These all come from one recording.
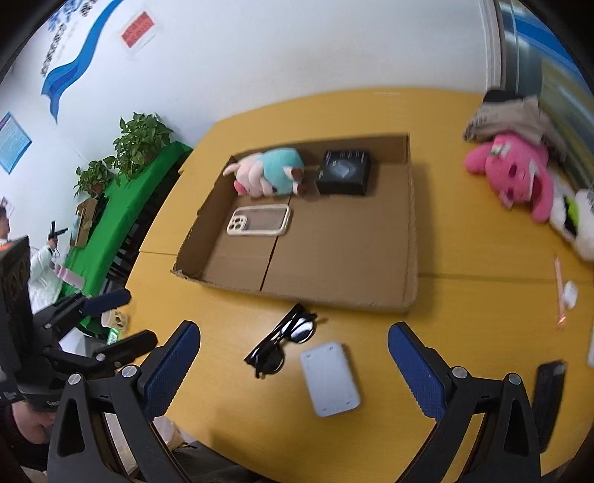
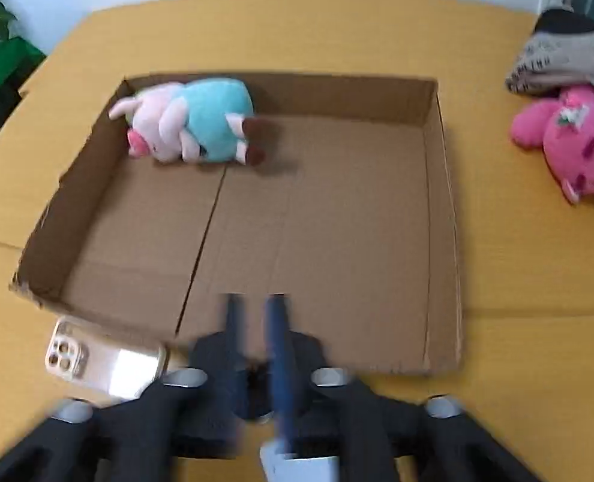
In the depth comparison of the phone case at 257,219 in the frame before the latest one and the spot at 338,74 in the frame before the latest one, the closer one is the phone case at 257,219 in the frame before the latest one.
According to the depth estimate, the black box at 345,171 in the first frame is 44.7 cm from the camera.
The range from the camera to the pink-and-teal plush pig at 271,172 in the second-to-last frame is 46.9 cm.
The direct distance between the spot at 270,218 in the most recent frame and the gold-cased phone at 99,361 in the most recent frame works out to 26.9 cm.
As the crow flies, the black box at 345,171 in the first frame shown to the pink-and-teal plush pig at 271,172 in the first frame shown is 15.9 cm.
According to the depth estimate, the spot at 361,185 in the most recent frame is 46.1 cm from the camera.
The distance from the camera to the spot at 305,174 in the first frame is 55.2 cm.
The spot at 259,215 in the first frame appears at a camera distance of 53.3 cm.
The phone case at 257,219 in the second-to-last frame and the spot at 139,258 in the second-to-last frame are 50.6 cm apart.
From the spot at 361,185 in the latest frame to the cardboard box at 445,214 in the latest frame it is 12.7 cm.
